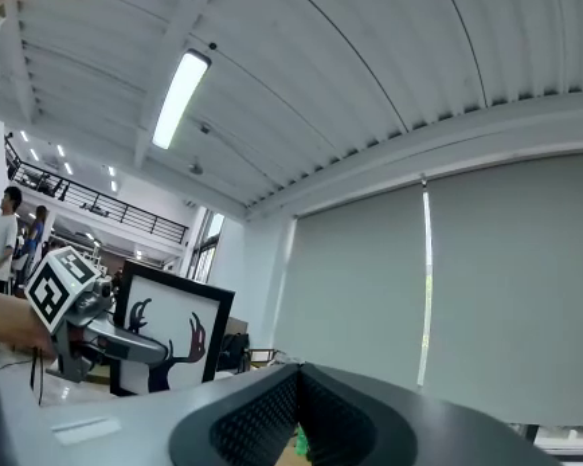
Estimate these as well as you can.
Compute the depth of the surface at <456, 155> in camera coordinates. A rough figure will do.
1.4m

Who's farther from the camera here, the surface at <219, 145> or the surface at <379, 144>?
the surface at <219, 145>

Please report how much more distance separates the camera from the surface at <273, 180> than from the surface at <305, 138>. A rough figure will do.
0.8m

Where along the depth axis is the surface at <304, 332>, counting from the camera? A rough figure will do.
2.0m

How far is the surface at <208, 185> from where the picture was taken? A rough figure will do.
3.2m

